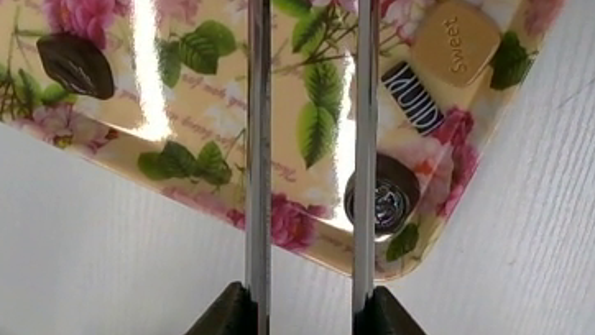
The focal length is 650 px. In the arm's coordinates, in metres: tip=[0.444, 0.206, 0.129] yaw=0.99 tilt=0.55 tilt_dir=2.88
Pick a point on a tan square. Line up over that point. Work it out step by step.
Tan square: at (454, 41)
Spot straight below the gripper: (367, 171)
Error right in the image ≈ 0.029 m
Error up in the image ≈ 0.050 m
Image right, in the arm's axes = (cos(yaw), sin(yaw)) = (cos(0.99), sin(0.99)) = (0.549, 0.836)
Image up, in the arm's axes = (-sin(yaw), cos(yaw)) = (-0.836, 0.549)
Move = error right · image right + error up · image up = 0.029 · (0.549, 0.836) + 0.050 · (-0.836, 0.549) = (-0.026, 0.052) m
New position = tip + move = (0.444, 0.206) + (-0.026, 0.052) = (0.418, 0.258) m
Distance to move = √((-0.026)² + 0.052²) = 0.058 m
Lined up already (within 0.02 m)? 0.058 ≥ 0.02, so no
